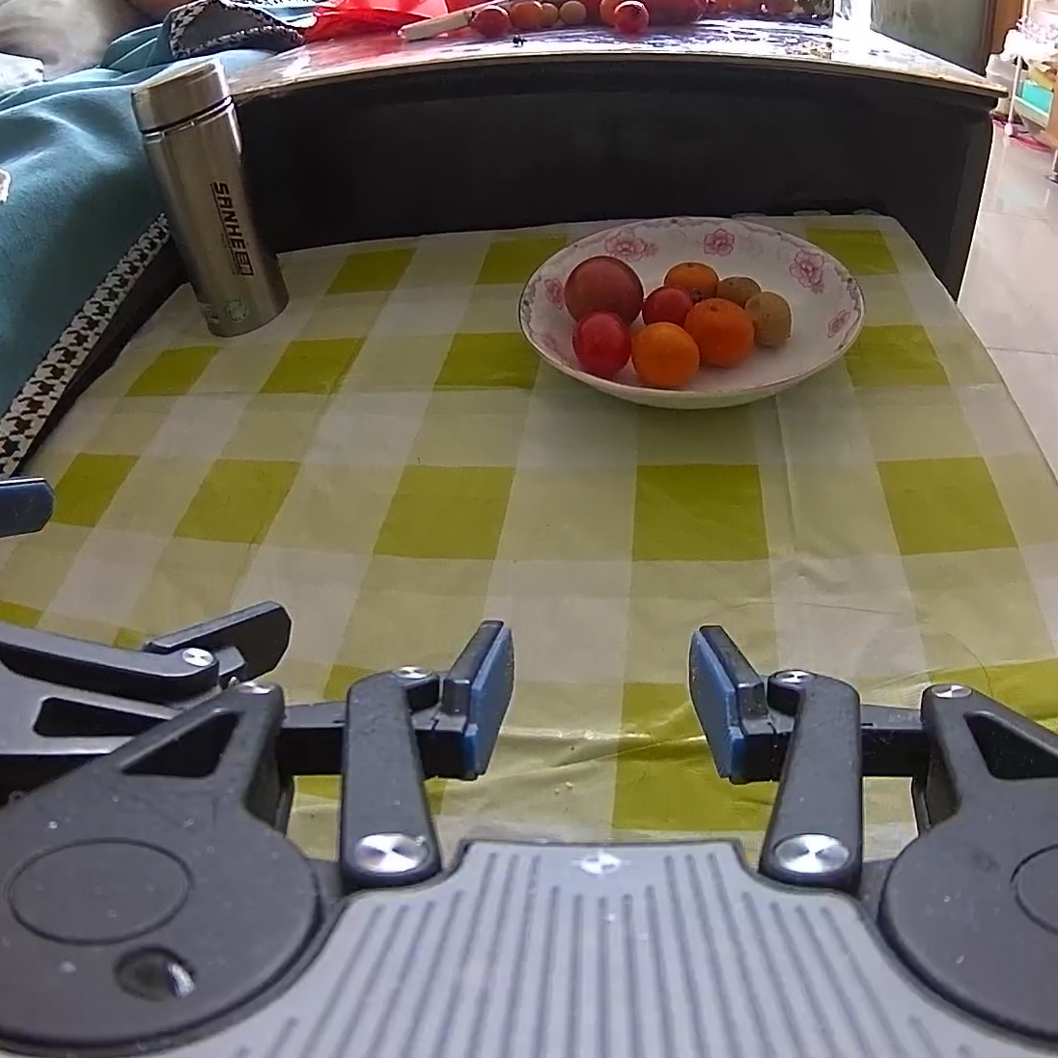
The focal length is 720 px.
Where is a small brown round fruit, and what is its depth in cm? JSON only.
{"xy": [735, 289], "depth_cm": 38.3}
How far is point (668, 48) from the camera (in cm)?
41.4
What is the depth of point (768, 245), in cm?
42.1
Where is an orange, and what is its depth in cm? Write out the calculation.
Pixel: (665, 354)
Endpoints: (630, 355), (700, 355)
Span in the image = 700 - 630 = 70 px
Actual span ≈ 3.4 cm
Depth = focal length * actual span / span in the image = 720 * 3.4 / 70 = 35.0 cm
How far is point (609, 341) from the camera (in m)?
0.353
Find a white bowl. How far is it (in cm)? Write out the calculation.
Pixel: (821, 292)
Endpoints: (519, 312), (863, 312)
Span in the image = 863 - 519 = 344 px
Actual span ≈ 18.2 cm
Depth = focal length * actual span / span in the image = 720 * 18.2 / 344 = 38.1 cm
